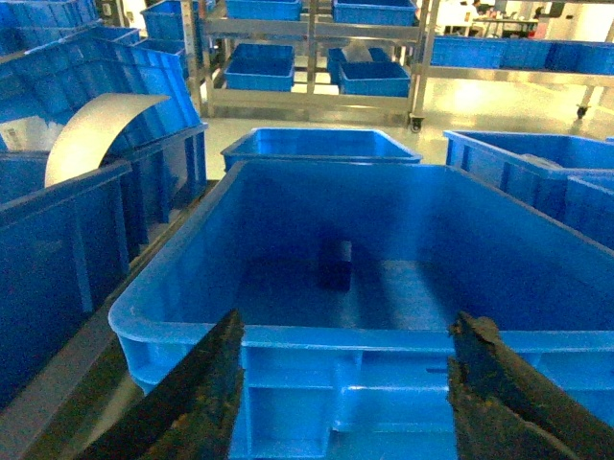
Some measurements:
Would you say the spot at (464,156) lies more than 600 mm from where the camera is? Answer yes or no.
yes

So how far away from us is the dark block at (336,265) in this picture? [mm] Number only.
527

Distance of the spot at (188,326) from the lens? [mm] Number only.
180

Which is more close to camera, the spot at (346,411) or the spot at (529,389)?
spot at (529,389)

